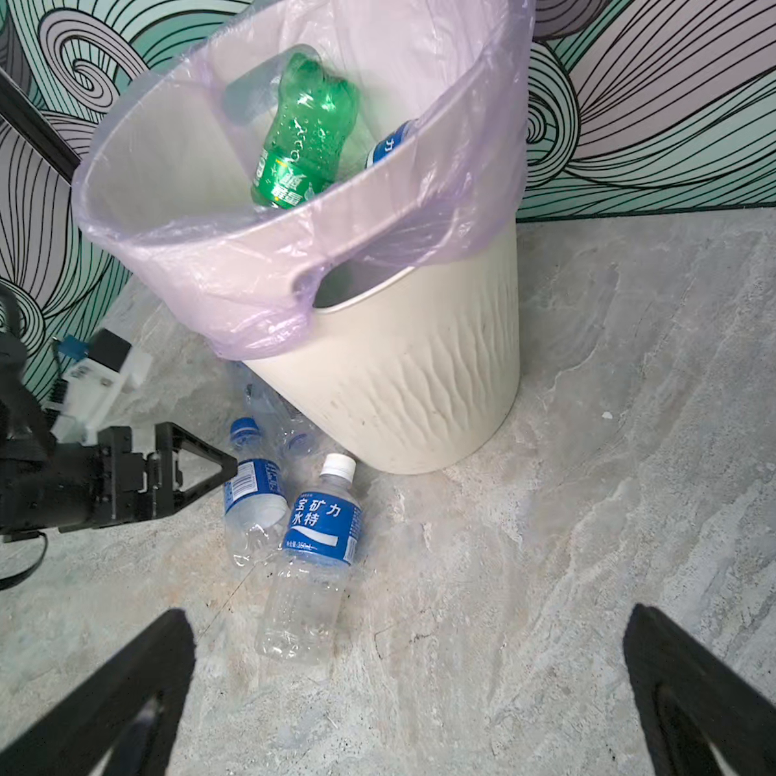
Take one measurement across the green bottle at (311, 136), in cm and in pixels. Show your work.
Actual size ~ 5.9 cm
Endpoints: (272, 126), (343, 145)
Size in the image = sqrt((343 - 272)**2 + (145 - 126)**2) = 73 px
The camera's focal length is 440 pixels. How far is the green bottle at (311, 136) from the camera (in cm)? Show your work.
Distance = focal length * actual size / size in the image = 440 * 5.9 / 73 = 35.6 cm
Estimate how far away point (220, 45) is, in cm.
32.2
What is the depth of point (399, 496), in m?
0.426
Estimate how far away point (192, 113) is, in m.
0.328
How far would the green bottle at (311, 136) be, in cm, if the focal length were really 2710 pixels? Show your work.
Distance = focal length * actual size / size in the image = 2710 * 5.9 / 73 = 219.0 cm
